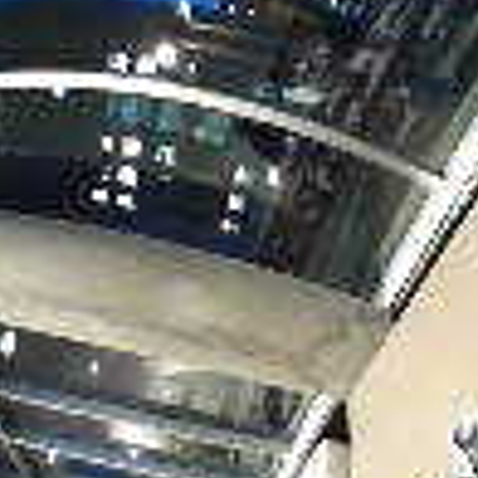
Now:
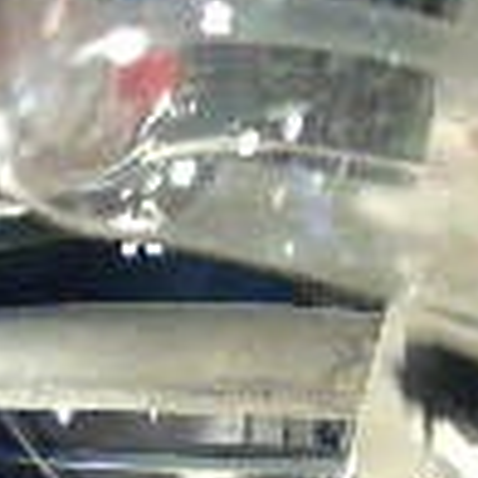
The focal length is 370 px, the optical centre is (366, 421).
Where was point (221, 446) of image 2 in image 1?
[159, 404]
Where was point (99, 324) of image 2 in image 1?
[93, 245]
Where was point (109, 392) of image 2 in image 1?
[86, 318]
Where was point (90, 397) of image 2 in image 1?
[62, 320]
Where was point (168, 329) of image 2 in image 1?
[163, 265]
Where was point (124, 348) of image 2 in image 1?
[113, 274]
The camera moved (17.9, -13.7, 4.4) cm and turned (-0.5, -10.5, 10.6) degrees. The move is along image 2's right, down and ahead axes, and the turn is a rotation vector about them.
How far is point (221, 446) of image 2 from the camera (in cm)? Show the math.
Match in image 1: (159, 404)
Lens distortion: too large to triangulate
Depth ~ 357.0 cm
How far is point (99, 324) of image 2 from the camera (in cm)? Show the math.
Match in image 1: (93, 245)
Lens distortion: too large to triangulate
Depth ~ 155.9 cm
